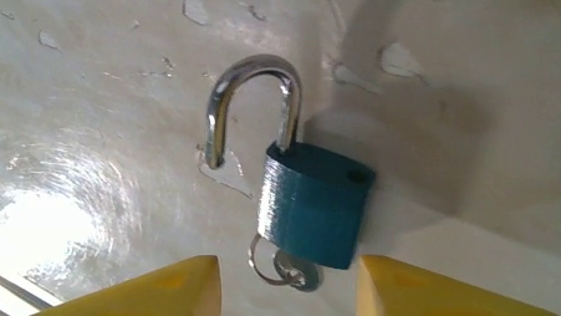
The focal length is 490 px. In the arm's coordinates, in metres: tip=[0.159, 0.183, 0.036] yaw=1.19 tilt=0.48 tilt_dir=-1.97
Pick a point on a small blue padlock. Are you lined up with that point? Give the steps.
Small blue padlock: pixel (316, 218)
Spot straight below the gripper: (324, 225)
Error right in the image: about -0.002 m
Error up in the image: about 0.001 m
Image right, in the arm's axes = (cos(yaw), sin(yaw)) = (cos(1.19), sin(1.19)) = (0.372, 0.928)
Image up, in the arm's axes = (-sin(yaw), cos(yaw)) = (-0.928, 0.372)
Move = error right * image right + error up * image up = -0.002 * (0.372, 0.928) + 0.001 * (-0.928, 0.372) = (-0.002, -0.001) m
Target = tip + move = (0.159, 0.183) + (-0.002, -0.001) = (0.157, 0.182) m
Distance to move = sqrt((-0.002)^2 + (-0.001)^2) = 0.002 m
Lined up (within 0.02 m)? 0.002 < 0.02, so yes
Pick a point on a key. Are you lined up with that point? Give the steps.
Key: pixel (297, 269)
Spot straight below the gripper: (324, 225)
Error right in the image: about -0.011 m
Error up in the image: about -0.026 m
Image right, in the arm's axes = (cos(yaw), sin(yaw)) = (cos(1.19), sin(1.19)) = (0.372, 0.928)
Image up, in the arm's axes = (-sin(yaw), cos(yaw)) = (-0.928, 0.372)
Move = error right * image right + error up * image up = -0.011 * (0.372, 0.928) + (-0.026) * (-0.928, 0.372) = (0.020, -0.020) m
Target = tip + move = (0.159, 0.183) + (0.020, -0.020) = (0.179, 0.163) m
Distance to move = sqrt(0.020^2 + (-0.020)^2) = 0.028 m
Lined up (within 0.02 m)? 0.028 >= 0.02, so no
